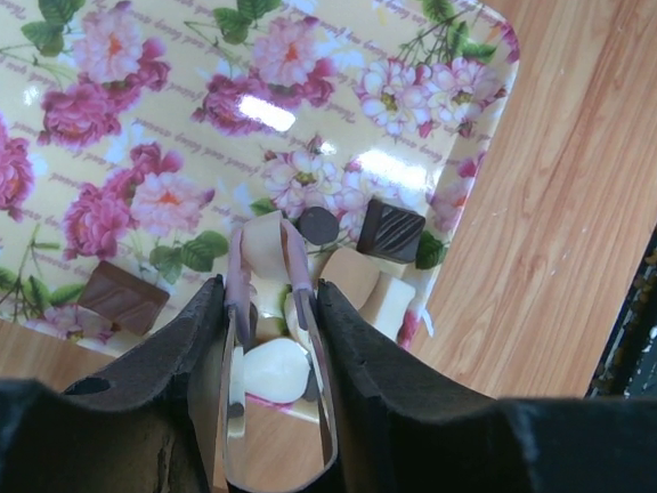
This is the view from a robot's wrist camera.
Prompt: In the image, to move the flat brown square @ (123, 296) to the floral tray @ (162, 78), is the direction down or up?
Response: up

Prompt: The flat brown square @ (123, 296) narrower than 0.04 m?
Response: Yes.

